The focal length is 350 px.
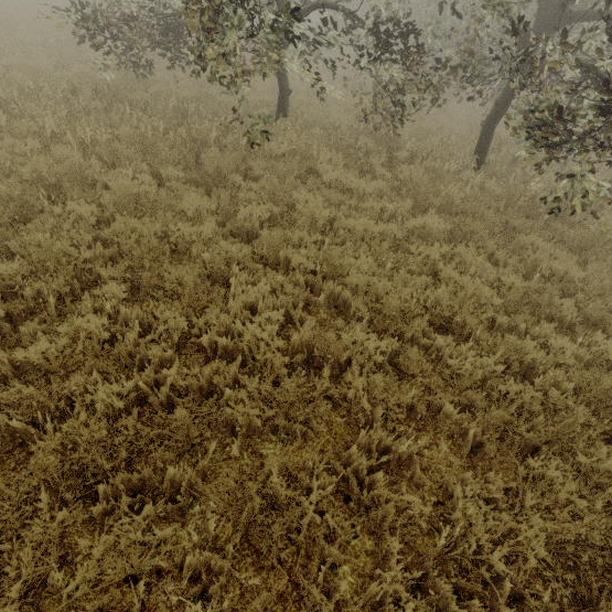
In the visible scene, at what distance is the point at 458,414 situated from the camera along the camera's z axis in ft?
13.2

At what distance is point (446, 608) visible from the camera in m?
2.60

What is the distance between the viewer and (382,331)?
473 centimetres

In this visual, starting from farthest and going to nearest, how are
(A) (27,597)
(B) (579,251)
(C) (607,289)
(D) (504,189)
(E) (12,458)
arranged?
(D) (504,189) > (B) (579,251) > (C) (607,289) > (E) (12,458) > (A) (27,597)

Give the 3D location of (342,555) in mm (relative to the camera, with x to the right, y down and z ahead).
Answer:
(299, 2012, 2868)

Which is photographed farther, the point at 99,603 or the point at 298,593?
the point at 298,593

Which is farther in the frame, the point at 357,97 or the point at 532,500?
the point at 357,97

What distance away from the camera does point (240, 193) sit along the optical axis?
6835mm

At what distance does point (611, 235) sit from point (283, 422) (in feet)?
28.8

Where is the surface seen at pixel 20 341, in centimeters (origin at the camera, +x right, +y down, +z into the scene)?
(-318, 39, 408)

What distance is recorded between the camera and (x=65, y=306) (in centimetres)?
457

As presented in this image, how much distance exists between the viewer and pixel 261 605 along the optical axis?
2490mm

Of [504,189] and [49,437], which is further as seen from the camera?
[504,189]

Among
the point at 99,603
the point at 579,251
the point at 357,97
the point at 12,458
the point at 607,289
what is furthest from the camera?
the point at 357,97

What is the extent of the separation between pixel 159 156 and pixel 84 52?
11104mm

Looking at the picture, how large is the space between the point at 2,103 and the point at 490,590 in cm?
1195

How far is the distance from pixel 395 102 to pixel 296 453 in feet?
28.9

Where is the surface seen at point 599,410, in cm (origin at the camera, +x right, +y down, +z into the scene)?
(336, 120, 392)

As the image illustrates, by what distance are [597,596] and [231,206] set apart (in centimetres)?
659

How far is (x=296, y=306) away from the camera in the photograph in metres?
4.91

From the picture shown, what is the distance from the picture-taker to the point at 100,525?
285 cm

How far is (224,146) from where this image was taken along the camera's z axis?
9.07m

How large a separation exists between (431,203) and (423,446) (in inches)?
213
